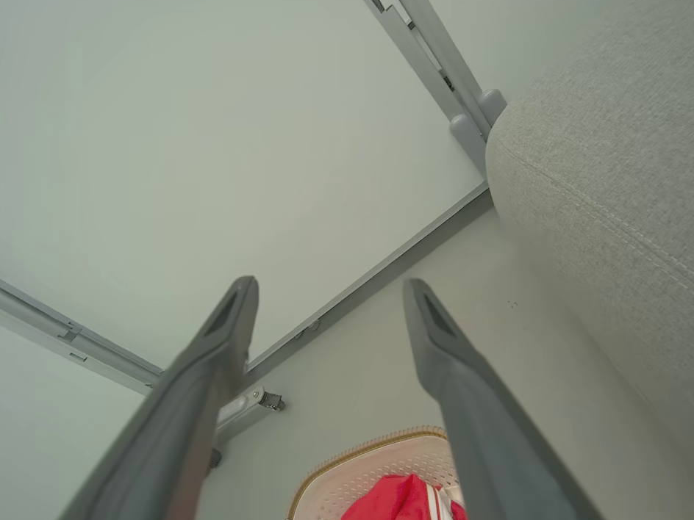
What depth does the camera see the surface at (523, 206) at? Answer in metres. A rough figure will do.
0.37
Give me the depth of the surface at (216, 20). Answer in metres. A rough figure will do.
0.57
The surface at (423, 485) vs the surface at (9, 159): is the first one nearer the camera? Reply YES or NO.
YES.
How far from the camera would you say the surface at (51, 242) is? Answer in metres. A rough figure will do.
0.73
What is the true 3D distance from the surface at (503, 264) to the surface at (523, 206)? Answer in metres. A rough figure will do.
0.38
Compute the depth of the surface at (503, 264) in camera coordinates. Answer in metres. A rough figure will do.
0.72
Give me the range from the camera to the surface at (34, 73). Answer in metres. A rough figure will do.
0.56
